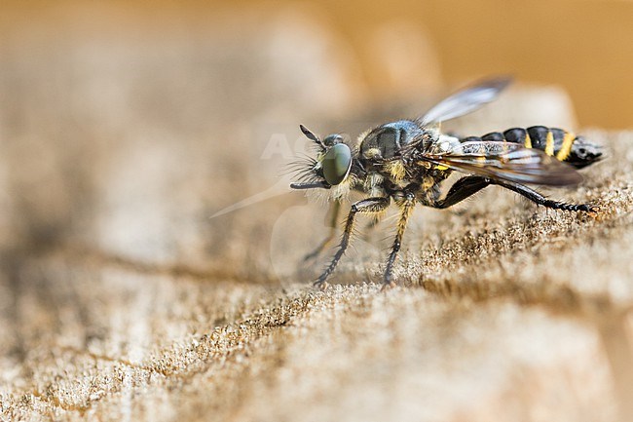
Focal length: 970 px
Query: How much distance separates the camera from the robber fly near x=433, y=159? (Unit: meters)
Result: Roughly 0.045 m.
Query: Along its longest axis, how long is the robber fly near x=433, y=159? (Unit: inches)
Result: Approximately 0.6 in.
